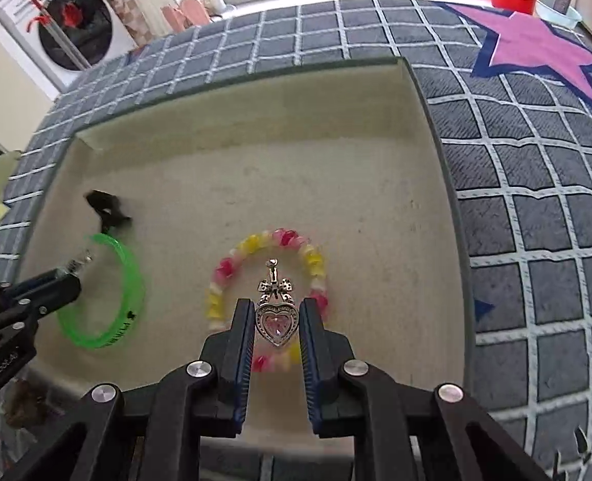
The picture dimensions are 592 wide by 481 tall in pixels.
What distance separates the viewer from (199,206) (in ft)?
0.62

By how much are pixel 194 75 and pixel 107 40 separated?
1605 millimetres

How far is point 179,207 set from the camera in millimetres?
194

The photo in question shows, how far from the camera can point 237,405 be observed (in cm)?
6.7

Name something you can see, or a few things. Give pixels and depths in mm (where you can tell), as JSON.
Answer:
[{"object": "beaded bracelet", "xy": [227, 268]}, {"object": "heart pendant", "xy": [276, 325], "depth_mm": 129}]

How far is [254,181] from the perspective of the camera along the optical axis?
0.19 metres

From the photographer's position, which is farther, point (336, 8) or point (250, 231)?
point (336, 8)

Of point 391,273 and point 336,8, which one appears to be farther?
point 336,8

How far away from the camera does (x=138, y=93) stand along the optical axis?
28.4 centimetres

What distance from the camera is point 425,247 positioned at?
0.15m

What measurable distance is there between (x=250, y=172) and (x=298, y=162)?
3.1 centimetres

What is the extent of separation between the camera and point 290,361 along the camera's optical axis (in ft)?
0.43

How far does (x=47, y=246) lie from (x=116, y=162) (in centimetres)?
9.5

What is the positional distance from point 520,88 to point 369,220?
17.5 cm

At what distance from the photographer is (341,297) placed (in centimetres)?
14.9

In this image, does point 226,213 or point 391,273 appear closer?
point 391,273

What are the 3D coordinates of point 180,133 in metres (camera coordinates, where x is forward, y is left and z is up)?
(0.220, 0.088, 0.082)

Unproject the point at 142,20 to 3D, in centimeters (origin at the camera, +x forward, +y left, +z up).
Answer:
(134.7, 87.7, 129.2)
